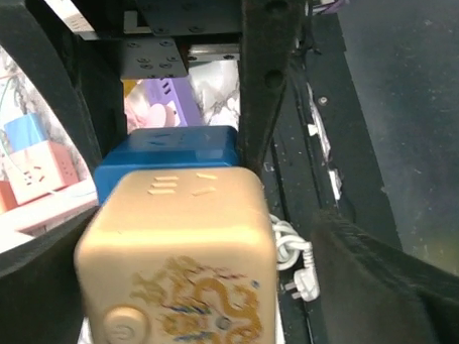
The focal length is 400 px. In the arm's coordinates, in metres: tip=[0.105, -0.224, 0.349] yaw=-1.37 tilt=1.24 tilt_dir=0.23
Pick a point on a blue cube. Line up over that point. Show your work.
Blue cube: at (25, 131)
Spot straight below the gripper: (209, 221)
Offset right in the picture ≈ -0.262 m
Offset up in the picture ≈ 0.179 m
Picture right, in the arm's axes = (cos(yaw), sin(yaw)) = (cos(-1.37), sin(-1.37)) = (0.199, -0.980)
Picture up, in the arm's axes = (-sin(yaw), cos(yaw)) = (0.980, 0.199)
Move = offset right × picture right + offset up × picture up = -0.262 × (0.199, -0.980) + 0.179 × (0.980, 0.199) = (0.123, 0.292) m
Goal = tip + move = (0.105, -0.224) + (0.123, 0.292) = (0.228, 0.068) m
Length of the move = √(0.123² + 0.292²) = 0.317 m
Lined up already (within 0.02 m)? 0.317 ≥ 0.02, so no
